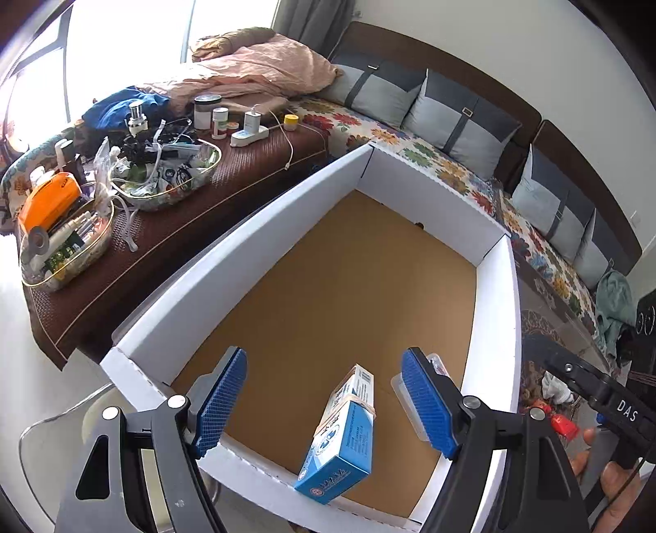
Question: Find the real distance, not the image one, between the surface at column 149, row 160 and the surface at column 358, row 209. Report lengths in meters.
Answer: Just about 0.42 meters.

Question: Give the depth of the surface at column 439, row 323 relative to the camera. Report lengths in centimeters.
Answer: The camera is 33 centimeters from the surface at column 439, row 323.

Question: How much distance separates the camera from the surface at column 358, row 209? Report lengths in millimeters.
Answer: Depth: 428 millimeters.

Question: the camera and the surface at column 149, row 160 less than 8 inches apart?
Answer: No.

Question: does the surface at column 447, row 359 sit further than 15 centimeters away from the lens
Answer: Yes.

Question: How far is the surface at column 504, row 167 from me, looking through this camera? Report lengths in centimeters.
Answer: Looks like 103 centimeters.

